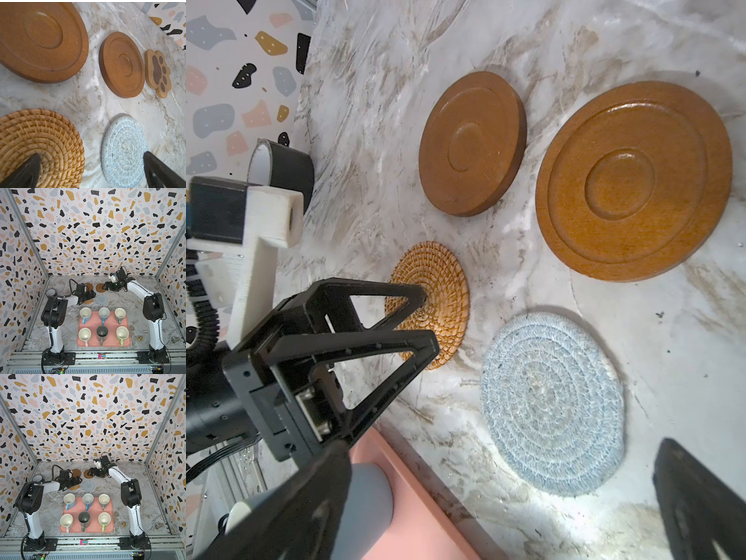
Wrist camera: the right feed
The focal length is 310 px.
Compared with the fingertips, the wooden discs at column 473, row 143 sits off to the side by 2 centimetres to the left.
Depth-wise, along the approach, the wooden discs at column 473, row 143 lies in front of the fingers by 21 centimetres.
